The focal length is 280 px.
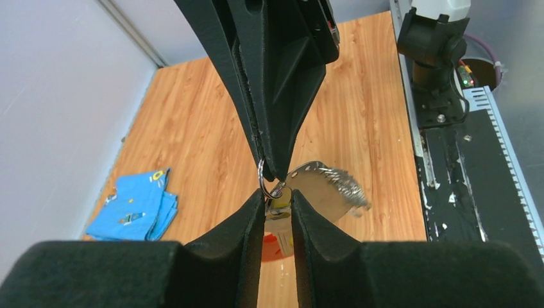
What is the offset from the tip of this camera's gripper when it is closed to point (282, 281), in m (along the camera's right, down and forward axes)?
(0.009, 0.174, 0.277)

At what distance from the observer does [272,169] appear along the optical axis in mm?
131

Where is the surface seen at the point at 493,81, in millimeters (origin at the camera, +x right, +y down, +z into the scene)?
(373, -129, 471)

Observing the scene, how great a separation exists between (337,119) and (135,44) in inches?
27.54

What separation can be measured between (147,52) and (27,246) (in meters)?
0.623

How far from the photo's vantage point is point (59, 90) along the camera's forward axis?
0.642 meters

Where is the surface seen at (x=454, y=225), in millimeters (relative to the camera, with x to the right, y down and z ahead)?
(247, 96, 382)

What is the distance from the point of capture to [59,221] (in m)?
0.615

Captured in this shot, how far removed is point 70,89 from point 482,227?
870mm

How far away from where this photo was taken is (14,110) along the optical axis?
55.9 centimetres

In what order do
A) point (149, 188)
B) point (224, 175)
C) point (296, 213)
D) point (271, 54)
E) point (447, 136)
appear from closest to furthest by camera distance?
1. point (296, 213)
2. point (271, 54)
3. point (447, 136)
4. point (224, 175)
5. point (149, 188)

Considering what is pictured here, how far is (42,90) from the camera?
0.606 m

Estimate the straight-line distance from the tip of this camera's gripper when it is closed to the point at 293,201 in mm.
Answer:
27

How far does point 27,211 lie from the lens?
56.3cm

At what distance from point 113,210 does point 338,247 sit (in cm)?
65.8

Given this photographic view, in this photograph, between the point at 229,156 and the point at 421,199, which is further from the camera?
the point at 229,156

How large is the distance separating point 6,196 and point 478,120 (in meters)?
0.866

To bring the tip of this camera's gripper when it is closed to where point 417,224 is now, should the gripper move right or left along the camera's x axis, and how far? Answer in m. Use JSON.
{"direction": "right", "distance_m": 0.205}

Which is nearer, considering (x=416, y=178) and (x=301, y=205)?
(x=301, y=205)

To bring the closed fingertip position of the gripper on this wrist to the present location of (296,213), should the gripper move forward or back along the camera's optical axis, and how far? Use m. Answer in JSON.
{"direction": "back", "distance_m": 0.040}

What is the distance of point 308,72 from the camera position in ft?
0.537

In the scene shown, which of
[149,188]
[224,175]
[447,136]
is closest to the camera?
[447,136]

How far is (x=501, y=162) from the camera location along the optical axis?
0.397 m

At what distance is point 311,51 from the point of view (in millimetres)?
158

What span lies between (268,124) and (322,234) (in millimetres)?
61

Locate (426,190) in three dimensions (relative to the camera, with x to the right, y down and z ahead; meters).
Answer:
(0.227, 0.051, 0.419)

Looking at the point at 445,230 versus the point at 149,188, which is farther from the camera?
the point at 149,188
